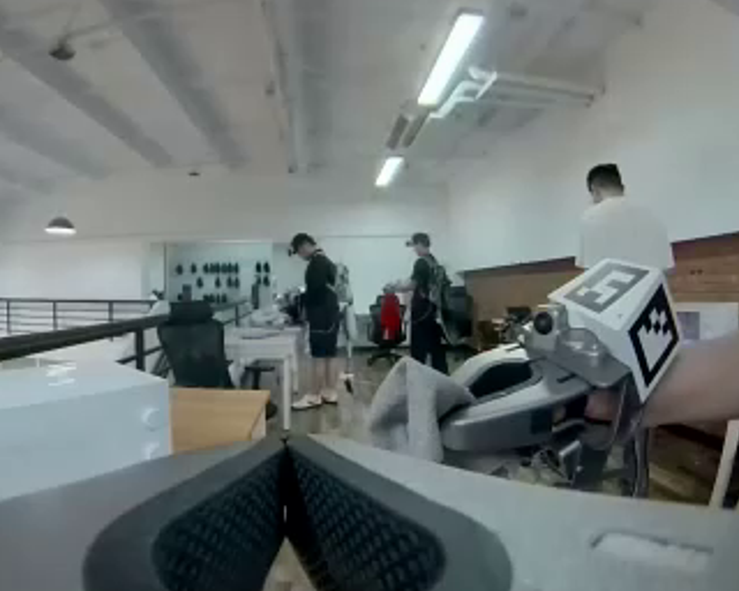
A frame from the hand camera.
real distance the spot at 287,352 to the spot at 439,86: 2613 millimetres
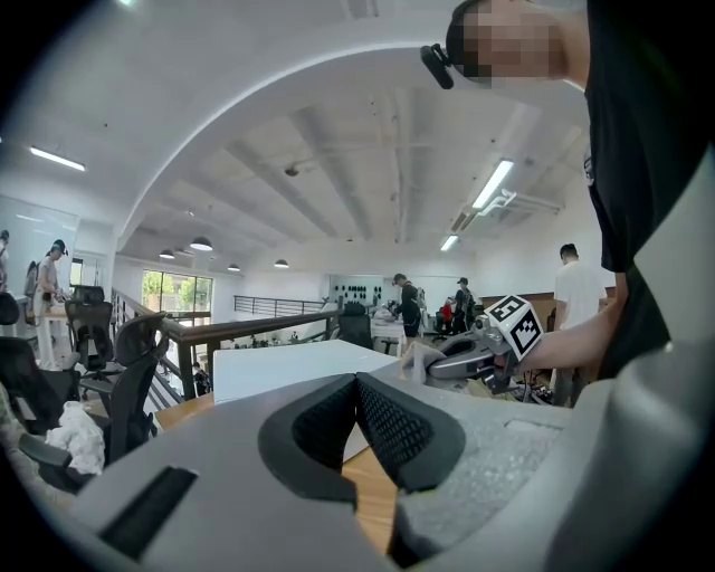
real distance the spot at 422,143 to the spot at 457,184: 1301 millimetres
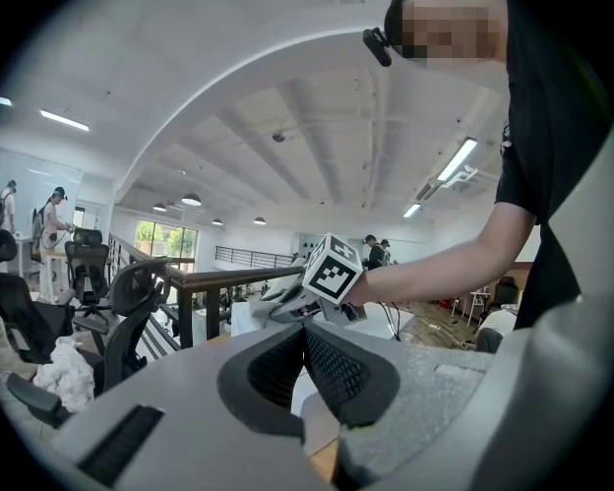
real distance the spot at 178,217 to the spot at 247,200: 3138 millimetres
